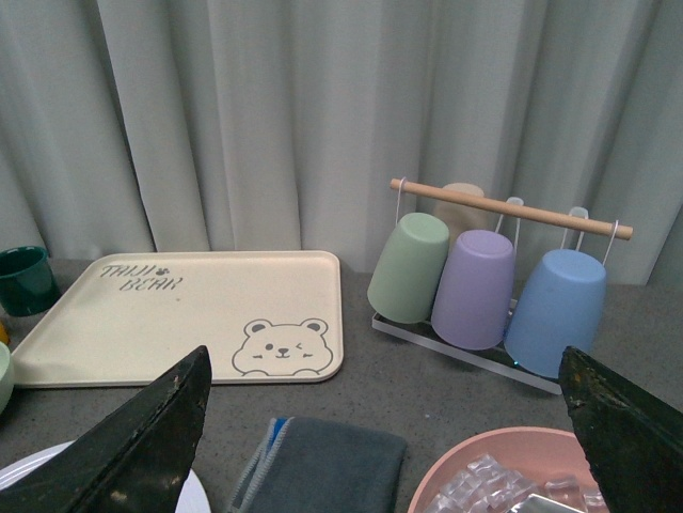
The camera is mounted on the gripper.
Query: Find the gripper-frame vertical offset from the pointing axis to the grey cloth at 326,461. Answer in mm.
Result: 260 mm down
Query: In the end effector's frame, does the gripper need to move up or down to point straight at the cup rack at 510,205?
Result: down
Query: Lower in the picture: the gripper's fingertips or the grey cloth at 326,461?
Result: the grey cloth at 326,461
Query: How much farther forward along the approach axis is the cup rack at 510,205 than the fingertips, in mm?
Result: 377 mm
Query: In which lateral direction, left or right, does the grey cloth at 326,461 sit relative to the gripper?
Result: left
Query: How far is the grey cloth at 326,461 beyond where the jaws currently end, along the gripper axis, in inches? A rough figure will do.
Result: 6 in
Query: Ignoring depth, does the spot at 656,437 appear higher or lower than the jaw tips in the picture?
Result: lower
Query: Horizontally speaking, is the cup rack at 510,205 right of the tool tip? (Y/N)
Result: Y
